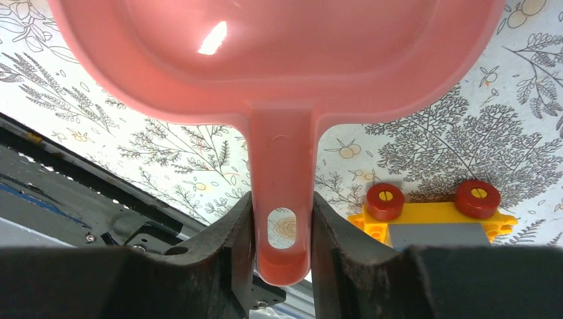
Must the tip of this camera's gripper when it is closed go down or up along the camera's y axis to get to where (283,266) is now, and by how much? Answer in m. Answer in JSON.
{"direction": "down", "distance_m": 0.029}

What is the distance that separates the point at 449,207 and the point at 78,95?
0.272 m

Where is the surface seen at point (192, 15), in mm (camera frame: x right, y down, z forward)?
(-38, -60, 116)

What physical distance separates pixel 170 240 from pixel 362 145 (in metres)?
0.216

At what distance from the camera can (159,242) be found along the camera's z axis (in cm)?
29.1

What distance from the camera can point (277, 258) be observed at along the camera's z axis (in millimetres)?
130

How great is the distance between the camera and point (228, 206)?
0.258 meters

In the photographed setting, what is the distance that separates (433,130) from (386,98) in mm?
94

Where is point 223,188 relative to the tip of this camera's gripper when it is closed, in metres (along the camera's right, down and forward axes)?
(-0.050, 0.003, 0.092)

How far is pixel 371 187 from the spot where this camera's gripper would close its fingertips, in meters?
0.098

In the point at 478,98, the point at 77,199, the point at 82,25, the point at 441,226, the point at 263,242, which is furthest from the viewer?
the point at 77,199

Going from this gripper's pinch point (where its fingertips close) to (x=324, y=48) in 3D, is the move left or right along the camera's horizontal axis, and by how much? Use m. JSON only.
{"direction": "right", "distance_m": 0.018}

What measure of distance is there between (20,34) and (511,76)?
278 mm

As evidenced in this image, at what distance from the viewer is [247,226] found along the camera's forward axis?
0.316ft

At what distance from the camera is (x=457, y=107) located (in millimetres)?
173

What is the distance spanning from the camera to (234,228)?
9.3 cm

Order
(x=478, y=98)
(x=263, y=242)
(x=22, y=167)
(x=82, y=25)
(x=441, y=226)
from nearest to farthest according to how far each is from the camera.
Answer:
(x=82, y=25) → (x=263, y=242) → (x=478, y=98) → (x=441, y=226) → (x=22, y=167)

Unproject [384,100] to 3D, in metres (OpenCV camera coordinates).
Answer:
(0.039, -0.024, 0.111)

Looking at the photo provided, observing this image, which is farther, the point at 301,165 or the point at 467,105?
the point at 467,105

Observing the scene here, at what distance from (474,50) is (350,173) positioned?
13.3 cm

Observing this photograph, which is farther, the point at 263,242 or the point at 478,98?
the point at 478,98

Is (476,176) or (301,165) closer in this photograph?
(301,165)

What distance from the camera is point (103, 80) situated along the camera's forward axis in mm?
96

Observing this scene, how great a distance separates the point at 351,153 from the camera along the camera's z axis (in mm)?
204

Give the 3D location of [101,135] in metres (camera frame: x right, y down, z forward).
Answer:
(-0.136, -0.020, 0.211)

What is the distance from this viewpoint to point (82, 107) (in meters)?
0.195
